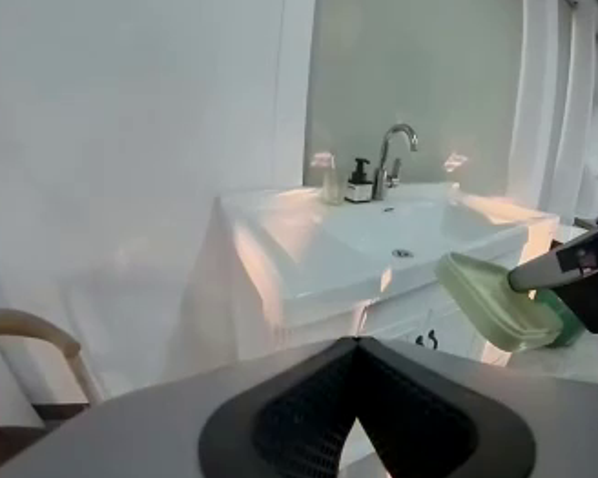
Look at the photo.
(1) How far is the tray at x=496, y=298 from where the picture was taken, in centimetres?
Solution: about 20.4 cm
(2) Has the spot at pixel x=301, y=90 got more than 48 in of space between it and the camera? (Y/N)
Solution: N
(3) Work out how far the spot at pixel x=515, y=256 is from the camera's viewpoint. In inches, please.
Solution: about 25.1 in
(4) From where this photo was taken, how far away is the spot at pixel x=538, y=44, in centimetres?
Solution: about 110.3 cm
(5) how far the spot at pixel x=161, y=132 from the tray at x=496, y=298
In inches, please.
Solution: about 30.7 in
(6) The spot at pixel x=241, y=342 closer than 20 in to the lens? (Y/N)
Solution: N
